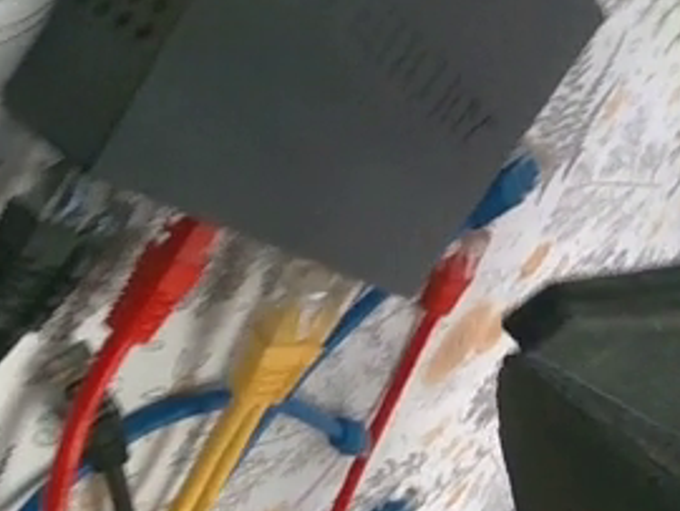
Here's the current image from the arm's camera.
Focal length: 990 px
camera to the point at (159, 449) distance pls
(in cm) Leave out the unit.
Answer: 28.4
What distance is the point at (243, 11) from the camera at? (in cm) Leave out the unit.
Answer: 16.2
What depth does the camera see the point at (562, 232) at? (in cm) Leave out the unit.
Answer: 47.3
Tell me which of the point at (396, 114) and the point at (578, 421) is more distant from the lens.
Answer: point at (396, 114)
